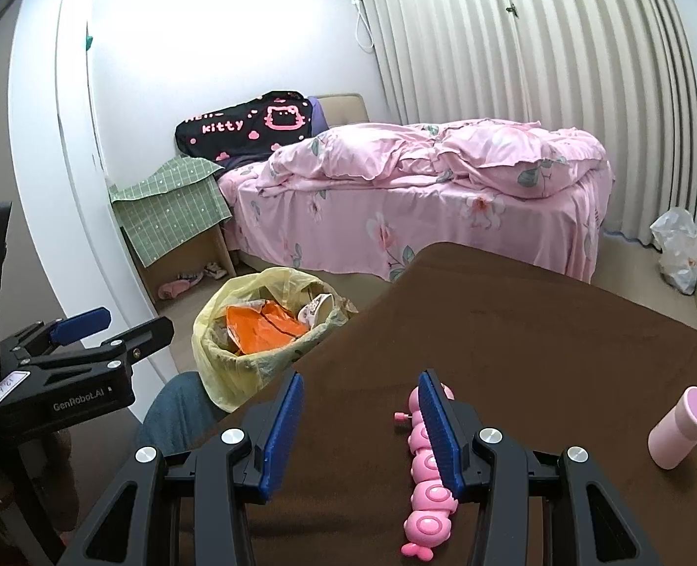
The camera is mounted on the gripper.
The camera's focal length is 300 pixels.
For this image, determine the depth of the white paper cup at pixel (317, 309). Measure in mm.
453 mm
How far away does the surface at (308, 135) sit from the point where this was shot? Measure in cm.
206.9 cm
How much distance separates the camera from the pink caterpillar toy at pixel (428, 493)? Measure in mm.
160 mm
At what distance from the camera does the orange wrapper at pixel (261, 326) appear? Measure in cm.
47.5 cm
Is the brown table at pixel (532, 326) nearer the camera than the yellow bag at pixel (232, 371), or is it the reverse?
The brown table
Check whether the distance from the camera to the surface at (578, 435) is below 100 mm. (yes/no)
No
